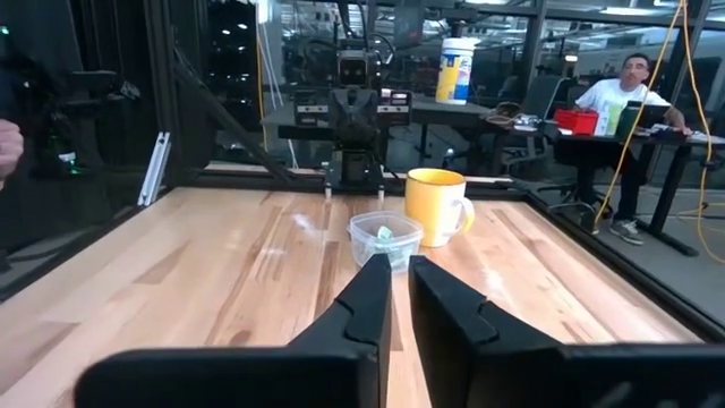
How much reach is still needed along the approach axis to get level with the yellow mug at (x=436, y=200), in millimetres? 387 mm
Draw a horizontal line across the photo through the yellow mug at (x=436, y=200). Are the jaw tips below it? yes
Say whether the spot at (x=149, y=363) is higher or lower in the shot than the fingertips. lower
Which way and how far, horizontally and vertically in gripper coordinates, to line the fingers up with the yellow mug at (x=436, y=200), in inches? 3.4 in to the right, then 4.6 in down
